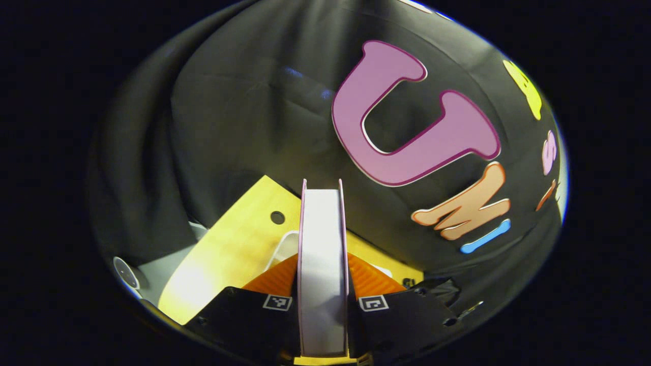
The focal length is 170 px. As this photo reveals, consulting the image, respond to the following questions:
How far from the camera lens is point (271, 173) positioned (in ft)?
1.640

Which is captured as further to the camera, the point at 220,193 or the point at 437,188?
the point at 220,193

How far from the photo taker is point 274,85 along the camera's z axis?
0.888ft

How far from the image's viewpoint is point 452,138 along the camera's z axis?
168 mm

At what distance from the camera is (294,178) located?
0.496 m

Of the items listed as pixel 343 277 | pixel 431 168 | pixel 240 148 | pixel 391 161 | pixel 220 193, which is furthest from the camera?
pixel 220 193

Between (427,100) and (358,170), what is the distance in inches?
9.34

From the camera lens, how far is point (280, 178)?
0.514 metres

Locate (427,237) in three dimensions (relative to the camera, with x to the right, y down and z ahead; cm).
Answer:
(36.3, 20.1, 46.9)

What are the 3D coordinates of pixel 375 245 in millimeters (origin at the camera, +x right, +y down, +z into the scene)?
(206, 270, 610)

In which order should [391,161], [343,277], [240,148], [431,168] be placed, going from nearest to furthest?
1. [343,277]
2. [431,168]
3. [391,161]
4. [240,148]

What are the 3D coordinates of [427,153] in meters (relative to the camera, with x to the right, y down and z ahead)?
(0.160, -0.060, 0.214)

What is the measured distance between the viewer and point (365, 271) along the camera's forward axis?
0.334 feet

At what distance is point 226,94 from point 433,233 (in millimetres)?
733

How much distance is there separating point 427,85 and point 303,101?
253 mm

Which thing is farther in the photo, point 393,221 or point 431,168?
point 393,221

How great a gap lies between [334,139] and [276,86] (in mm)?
190

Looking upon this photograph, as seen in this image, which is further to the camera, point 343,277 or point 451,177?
point 451,177

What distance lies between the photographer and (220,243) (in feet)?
1.145

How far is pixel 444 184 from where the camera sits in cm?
31.5

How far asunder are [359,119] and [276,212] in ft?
1.319

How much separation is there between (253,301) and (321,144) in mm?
364

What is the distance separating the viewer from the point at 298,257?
108mm
